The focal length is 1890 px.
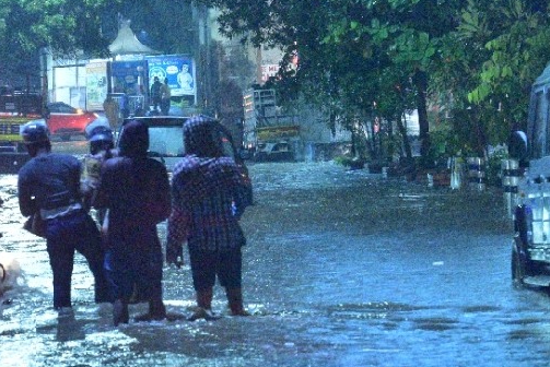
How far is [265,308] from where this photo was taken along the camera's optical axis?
16997 mm

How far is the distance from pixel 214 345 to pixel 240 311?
7.44ft

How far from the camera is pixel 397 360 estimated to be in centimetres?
1262

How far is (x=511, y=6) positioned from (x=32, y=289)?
56.9 feet

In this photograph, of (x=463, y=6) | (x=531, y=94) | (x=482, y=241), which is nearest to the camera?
(x=531, y=94)

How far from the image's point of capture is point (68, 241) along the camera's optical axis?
16.1 m

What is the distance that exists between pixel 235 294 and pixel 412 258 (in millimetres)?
7181

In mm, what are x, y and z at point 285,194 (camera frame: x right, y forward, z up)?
(235, 41305, -251)

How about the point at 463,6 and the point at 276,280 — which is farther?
the point at 463,6

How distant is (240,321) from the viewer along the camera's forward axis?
609 inches

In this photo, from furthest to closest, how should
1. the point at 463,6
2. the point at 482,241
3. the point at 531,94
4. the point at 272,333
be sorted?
the point at 463,6
the point at 482,241
the point at 531,94
the point at 272,333

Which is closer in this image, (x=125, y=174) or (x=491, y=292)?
(x=125, y=174)

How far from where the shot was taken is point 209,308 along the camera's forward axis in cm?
1572

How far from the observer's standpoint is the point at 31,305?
59.6 feet

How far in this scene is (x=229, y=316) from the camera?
16.0m

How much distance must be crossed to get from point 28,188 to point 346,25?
85.9 ft

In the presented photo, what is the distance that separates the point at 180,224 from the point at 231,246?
0.45 m

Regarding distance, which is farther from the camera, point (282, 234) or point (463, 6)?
point (463, 6)

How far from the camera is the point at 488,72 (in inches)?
1275

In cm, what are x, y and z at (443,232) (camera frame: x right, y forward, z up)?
(244, 2779, -71)

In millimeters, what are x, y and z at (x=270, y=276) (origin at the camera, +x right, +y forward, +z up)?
(-48, 20827, -1027)

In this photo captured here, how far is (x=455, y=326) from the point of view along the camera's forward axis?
14968mm

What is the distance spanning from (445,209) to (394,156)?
62.9 feet
